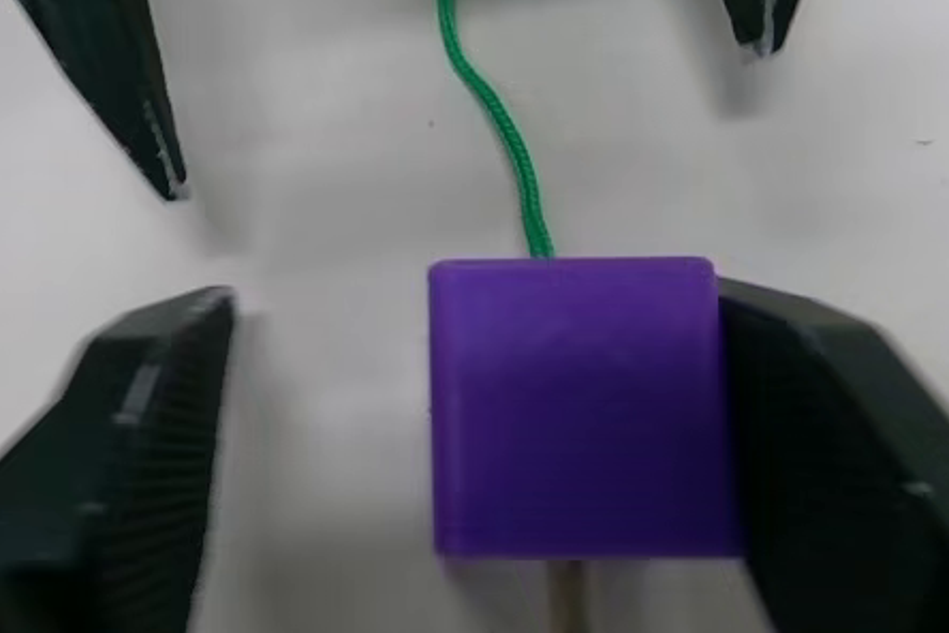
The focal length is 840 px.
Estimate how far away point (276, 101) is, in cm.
12.1
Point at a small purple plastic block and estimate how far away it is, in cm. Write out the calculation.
Position in the image: (578, 368)
Opposite edges: (582, 260), (587, 558)
Apparent size = sqrt((587 - 582)^2 + (558 - 260)^2) = 298 px
Physical size: about 2.9 cm
Distance from the camera = focal length * physical size / apparent size = 840 * 2.9 / 298 = 8.2 cm
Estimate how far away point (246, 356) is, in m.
0.108
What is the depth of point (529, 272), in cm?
8.7
